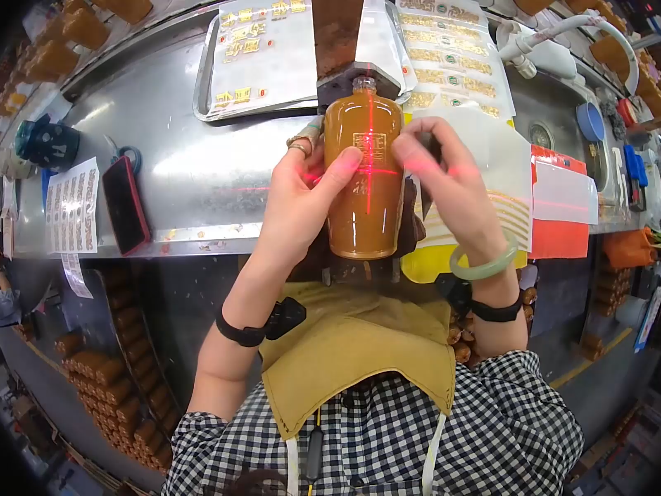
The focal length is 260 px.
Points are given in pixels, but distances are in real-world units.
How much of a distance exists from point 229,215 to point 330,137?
20.1 centimetres

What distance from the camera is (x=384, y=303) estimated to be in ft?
1.295

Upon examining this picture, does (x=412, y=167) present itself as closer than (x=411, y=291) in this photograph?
Yes

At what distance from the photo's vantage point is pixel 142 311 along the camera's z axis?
1020mm

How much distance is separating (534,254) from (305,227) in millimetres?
421

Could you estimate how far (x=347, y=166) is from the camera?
0.204 metres

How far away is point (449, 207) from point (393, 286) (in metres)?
0.295

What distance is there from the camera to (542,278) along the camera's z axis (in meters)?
0.985

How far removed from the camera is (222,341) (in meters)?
0.268

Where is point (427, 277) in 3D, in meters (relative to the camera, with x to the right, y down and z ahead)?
(0.140, 0.044, 0.351)

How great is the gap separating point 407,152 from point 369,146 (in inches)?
1.66

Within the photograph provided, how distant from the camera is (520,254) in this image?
0.347 m

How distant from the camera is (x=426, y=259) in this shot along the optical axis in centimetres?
35.4

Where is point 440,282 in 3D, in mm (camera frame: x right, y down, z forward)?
(135, 43, 292)

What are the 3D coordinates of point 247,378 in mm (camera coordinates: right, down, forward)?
(-121, 188, 319)

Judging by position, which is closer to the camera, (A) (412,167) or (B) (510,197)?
(A) (412,167)

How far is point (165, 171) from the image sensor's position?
1.132ft

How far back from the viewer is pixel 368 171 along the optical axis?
0.720 feet

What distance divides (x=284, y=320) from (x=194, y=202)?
8.93 inches

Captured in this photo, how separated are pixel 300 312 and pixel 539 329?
1448mm
